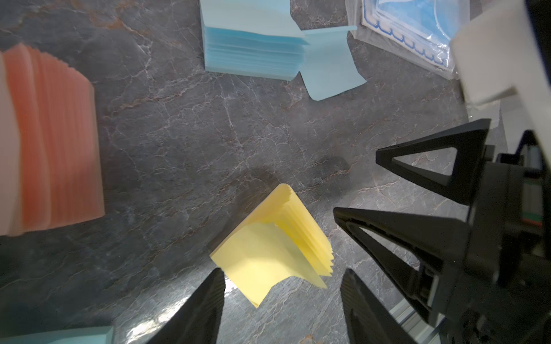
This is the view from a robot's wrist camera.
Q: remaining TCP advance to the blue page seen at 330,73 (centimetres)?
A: The blue page seen at 330,73: 15.6 centimetres.
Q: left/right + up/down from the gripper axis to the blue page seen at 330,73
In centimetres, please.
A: It's 5.2 centimetres to the right and 8.2 centimetres up.
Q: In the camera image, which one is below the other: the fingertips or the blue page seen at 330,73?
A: In the camera image, the fingertips are below the blue page seen at 330,73.
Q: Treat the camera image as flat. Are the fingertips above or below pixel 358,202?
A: In the camera image, the fingertips are below pixel 358,202.
